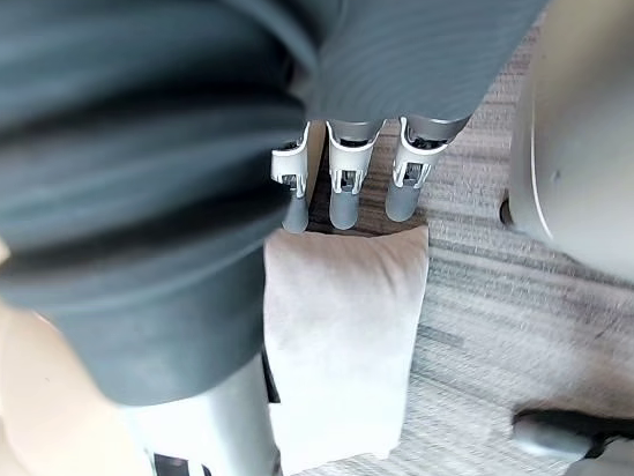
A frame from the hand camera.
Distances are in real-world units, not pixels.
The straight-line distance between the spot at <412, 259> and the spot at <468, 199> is 0.13 metres.
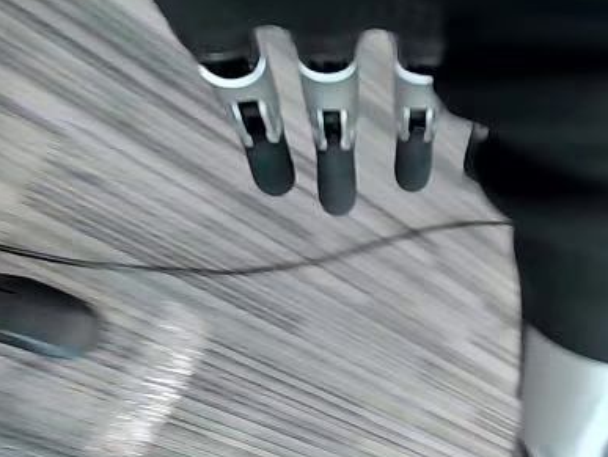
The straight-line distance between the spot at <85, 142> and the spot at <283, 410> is 0.39 metres.
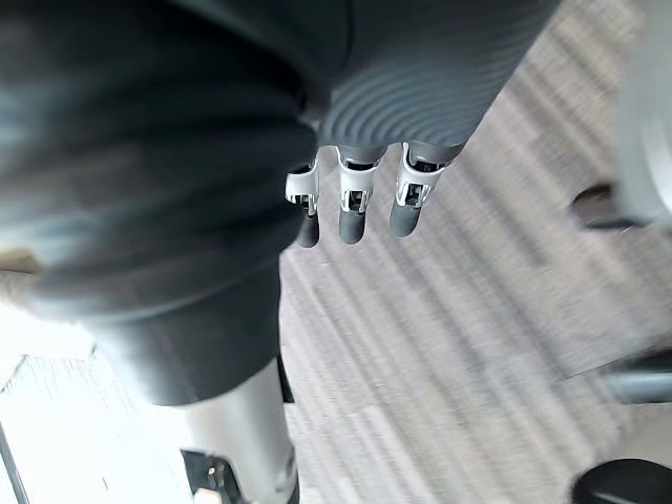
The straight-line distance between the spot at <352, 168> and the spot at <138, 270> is 0.11 metres.
